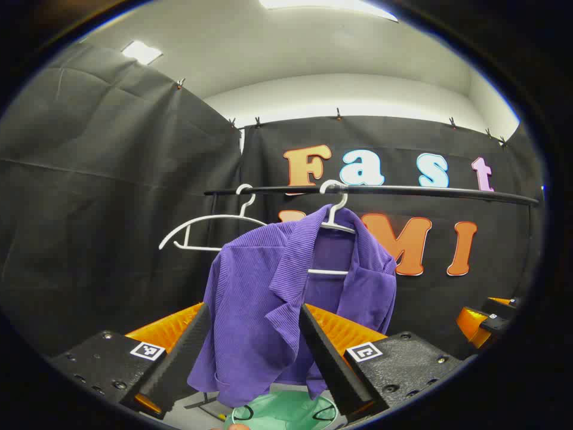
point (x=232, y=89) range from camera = 194.6 centimeters
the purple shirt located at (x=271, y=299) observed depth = 28.0 centimeters
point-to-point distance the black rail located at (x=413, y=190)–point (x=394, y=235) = 54.8 centimeters
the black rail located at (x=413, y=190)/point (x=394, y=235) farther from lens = point (x=394, y=235)
